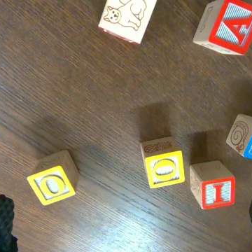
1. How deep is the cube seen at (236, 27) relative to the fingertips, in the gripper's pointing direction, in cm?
9.8cm
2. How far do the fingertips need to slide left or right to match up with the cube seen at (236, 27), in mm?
Right: 77mm
